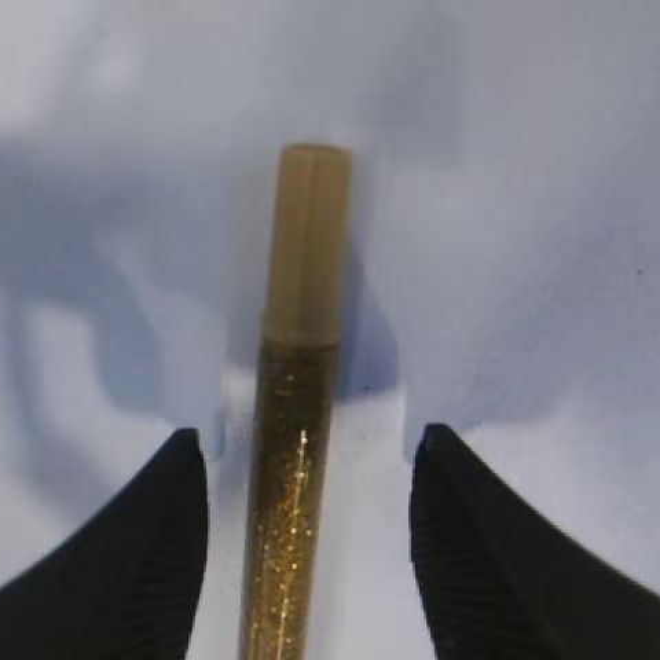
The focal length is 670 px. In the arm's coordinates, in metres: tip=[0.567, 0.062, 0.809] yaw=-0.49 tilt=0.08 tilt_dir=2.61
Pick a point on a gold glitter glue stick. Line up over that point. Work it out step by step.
Gold glitter glue stick: pixel (288, 510)
Spot straight below the gripper: (304, 446)
Offset right in the image: about -0.003 m
Offset up in the image: about -0.013 m
Image right, in the arm's axes = (cos(yaw), sin(yaw)) = (cos(-0.49), sin(-0.49)) = (0.882, -0.471)
Image up, in the arm's axes = (-sin(yaw), cos(yaw)) = (0.471, 0.882)
Move = offset right * image right + offset up * image up = -0.003 * (0.882, -0.471) + (-0.013) * (0.471, 0.882) = (-0.009, -0.010) m
New position = tip + move = (0.567, 0.062) + (-0.009, -0.010) = (0.558, 0.052) m
Distance to move = sqrt((-0.009)^2 + (-0.010)^2) = 0.013 m
Lined up to begin with (within 0.02 m)? 0.013 < 0.02, so yes
